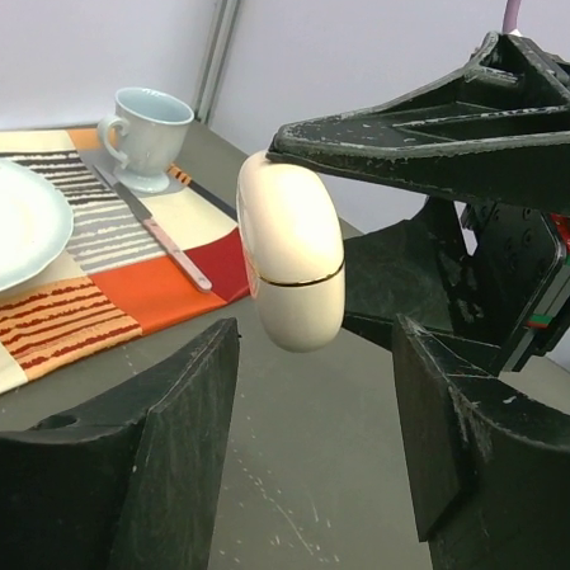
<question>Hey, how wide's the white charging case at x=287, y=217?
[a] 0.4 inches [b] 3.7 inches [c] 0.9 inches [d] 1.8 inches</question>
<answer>[c] 0.9 inches</answer>
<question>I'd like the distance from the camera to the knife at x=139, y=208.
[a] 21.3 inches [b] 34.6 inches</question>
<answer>[a] 21.3 inches</answer>
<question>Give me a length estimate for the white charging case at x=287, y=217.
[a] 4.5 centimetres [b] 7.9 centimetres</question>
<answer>[a] 4.5 centimetres</answer>
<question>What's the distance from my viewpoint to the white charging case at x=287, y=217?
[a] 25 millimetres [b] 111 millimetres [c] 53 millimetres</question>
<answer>[b] 111 millimetres</answer>
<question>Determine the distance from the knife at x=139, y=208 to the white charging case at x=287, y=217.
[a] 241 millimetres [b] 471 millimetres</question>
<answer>[b] 471 millimetres</answer>
